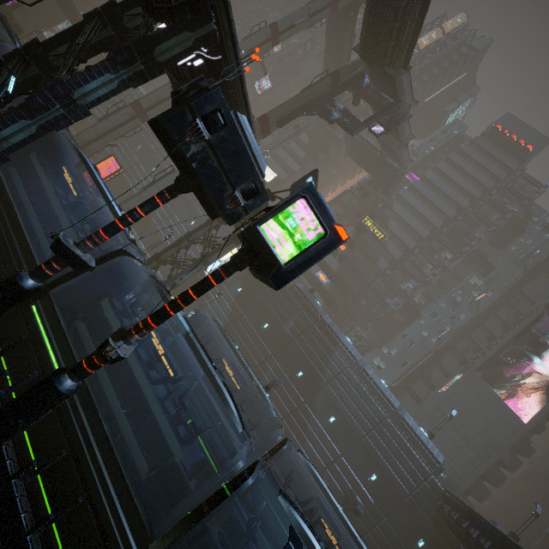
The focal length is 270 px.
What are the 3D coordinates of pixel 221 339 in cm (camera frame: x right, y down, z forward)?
(-627, 770, 3262)

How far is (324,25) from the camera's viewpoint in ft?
229

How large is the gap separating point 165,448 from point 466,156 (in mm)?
61808

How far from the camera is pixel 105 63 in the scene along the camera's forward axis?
8.77 metres

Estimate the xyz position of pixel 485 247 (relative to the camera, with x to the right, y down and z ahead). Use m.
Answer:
(35.70, -4.56, 46.34)

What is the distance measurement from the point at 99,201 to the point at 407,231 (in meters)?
44.6

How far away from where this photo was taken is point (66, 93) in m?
8.66

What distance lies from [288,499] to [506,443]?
143 ft

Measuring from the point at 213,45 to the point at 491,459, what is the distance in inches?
1997

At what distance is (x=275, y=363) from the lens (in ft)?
102

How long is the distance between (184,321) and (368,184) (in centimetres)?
4929

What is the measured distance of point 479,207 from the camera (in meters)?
49.0

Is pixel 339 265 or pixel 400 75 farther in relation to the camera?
pixel 339 265

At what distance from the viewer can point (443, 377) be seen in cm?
4156

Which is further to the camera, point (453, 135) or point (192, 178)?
point (453, 135)

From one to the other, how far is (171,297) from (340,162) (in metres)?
60.7

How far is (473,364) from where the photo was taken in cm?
3941

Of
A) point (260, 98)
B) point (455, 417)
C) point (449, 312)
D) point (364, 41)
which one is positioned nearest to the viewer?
point (364, 41)

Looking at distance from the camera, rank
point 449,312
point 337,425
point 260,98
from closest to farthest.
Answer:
point 337,425
point 449,312
point 260,98

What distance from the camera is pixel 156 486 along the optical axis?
909cm

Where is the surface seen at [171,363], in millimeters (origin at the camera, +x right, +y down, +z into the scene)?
(-3136, 2694, 8328)

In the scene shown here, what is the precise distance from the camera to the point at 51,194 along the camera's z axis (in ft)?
36.4
